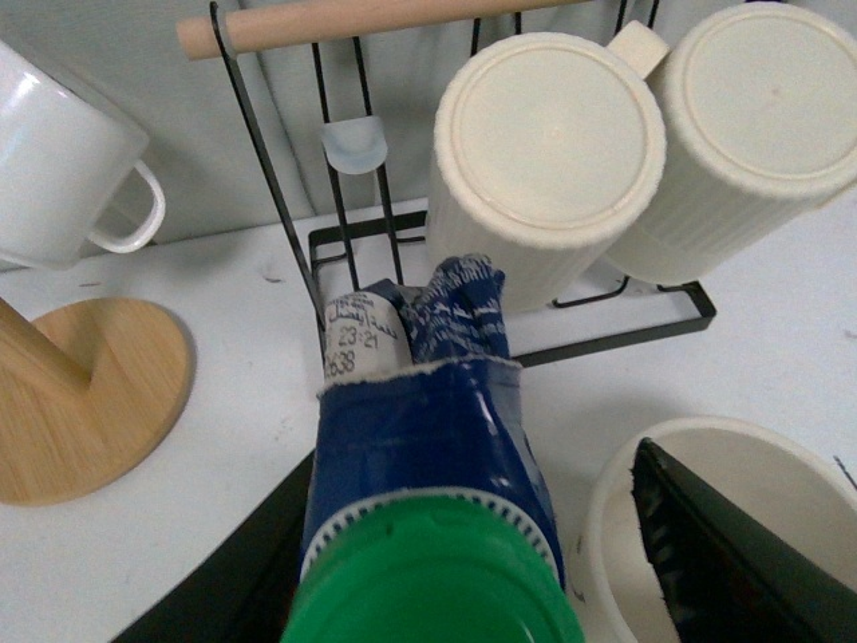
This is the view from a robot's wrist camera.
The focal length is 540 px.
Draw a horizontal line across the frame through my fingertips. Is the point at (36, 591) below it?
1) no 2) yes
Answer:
2) yes
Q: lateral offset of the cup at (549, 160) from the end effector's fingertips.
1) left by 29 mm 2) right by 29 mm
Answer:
2) right by 29 mm
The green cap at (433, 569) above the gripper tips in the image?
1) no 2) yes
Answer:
1) no
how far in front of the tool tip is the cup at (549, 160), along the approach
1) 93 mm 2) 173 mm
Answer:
1) 93 mm
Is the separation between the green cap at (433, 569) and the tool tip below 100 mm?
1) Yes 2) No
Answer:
1) Yes
